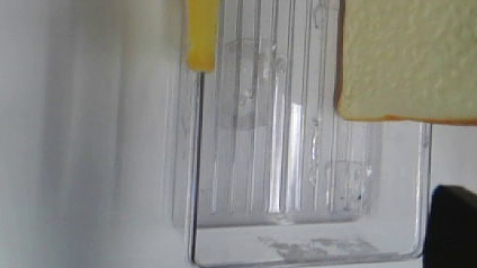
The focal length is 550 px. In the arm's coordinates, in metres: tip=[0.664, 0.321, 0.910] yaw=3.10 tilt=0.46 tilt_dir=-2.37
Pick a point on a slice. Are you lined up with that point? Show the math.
Slice: pixel (455, 36)
Going straight down, the gripper lands at: (90, 129)
Error right in the picture ≈ 0.157 m
Error up in the picture ≈ 0.051 m
Picture right, in the arm's axes = (cos(yaw), sin(yaw)) = (cos(3.10), sin(3.10)) = (-0.999, 0.042)
Picture up, in the arm's axes = (-sin(yaw), cos(yaw)) = (-0.042, -0.999)
Move = error right · picture right + error up · picture up = 0.157 · (-0.999, 0.042) + 0.051 · (-0.042, -0.999) = (-0.159, -0.044) m
Target = tip + move = (0.664, 0.321) + (-0.159, -0.044) = (0.505, 0.277) m
Distance to move = √((-0.159)² + (-0.044)²) = 0.165 m
Lined up (within 0.02 m)? 0.165 ≥ 0.02, so no
